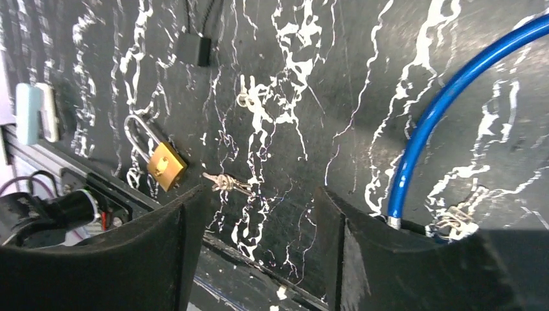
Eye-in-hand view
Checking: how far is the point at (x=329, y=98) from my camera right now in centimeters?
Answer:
25.9
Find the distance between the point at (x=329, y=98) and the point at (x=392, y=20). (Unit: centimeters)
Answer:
7.9
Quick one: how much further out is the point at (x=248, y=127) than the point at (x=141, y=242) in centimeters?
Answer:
23.5
